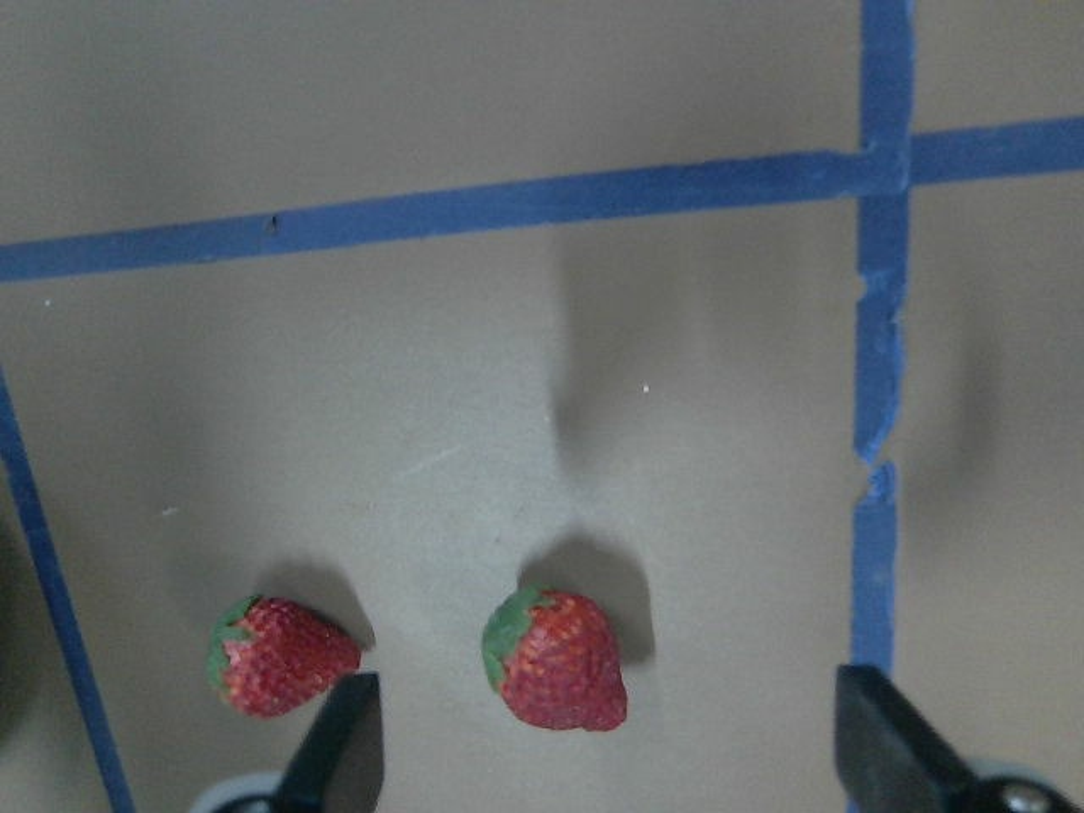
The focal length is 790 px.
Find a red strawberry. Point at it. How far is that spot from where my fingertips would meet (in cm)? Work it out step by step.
Where the fingertips would meet: at (604, 691), depth ≈ 16.0 cm
Red strawberry: at (551, 659), depth ≈ 18.0 cm
Ahead = object depth − fingertip depth = 18.0 − 16.0 = 2.0 cm
Right of the fingertips ≈ -1.1 cm
Down from the fingertips ≈ 0.0 cm
Total distance = √(ahead² + right² + down²) = √(2.0² + (-1.1)² + 0.0²) = 2.3 cm
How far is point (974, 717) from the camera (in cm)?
18.4
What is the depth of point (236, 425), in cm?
20.8
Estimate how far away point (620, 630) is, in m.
0.199
